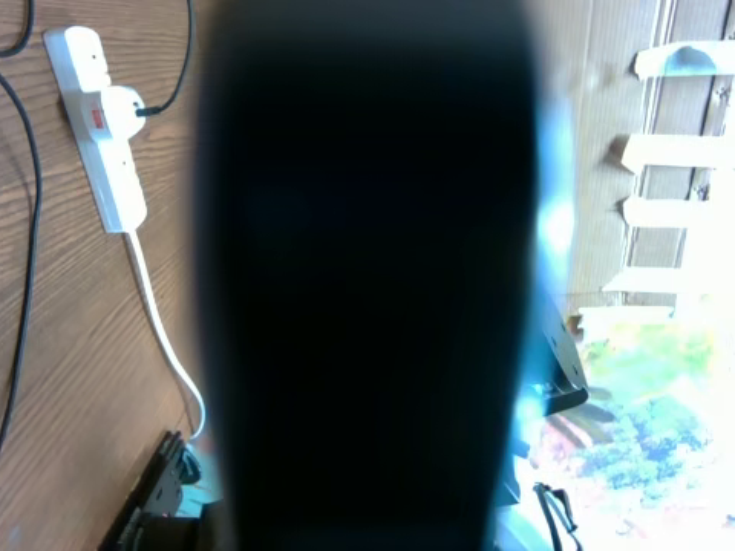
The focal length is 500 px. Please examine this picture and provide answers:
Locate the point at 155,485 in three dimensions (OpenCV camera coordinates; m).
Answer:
(-0.252, 0.250, 0.577)

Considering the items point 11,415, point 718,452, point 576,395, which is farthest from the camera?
point 718,452

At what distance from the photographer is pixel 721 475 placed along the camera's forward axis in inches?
46.55

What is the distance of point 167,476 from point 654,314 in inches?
36.57

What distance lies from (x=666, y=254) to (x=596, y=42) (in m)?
0.415

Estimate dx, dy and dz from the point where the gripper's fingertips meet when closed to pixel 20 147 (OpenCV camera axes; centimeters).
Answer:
(-29.6, -14.5, 32.1)

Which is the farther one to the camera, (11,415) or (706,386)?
(706,386)

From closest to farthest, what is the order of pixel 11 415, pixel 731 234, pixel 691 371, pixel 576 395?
1. pixel 576 395
2. pixel 11 415
3. pixel 731 234
4. pixel 691 371

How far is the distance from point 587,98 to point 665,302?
43.9 centimetres

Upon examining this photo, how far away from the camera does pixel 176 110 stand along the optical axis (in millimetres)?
718

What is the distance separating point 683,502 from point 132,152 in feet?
4.647

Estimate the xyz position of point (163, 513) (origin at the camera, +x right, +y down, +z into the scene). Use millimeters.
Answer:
(-25, 30, 60)

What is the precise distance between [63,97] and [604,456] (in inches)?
49.68

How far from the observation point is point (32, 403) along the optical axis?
1.369 ft

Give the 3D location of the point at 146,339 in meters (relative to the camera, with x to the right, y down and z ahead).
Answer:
(-0.277, 0.079, 0.610)

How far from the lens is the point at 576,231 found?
93.7 cm

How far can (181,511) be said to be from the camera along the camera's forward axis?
61mm

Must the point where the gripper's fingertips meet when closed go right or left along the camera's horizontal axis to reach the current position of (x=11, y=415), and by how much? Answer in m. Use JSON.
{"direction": "left", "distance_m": 0.288}

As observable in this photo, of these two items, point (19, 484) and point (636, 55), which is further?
point (636, 55)

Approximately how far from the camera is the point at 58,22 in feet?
1.539

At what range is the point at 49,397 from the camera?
1.439 ft

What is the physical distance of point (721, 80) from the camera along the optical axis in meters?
0.814

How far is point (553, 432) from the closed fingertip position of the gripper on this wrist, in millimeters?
1191

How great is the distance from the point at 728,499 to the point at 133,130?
4.854 ft

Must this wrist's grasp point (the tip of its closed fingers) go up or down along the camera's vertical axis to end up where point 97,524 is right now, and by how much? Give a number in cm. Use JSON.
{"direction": "down", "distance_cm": 22.2}

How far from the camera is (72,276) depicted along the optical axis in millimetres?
477

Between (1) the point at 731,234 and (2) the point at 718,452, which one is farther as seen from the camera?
(2) the point at 718,452
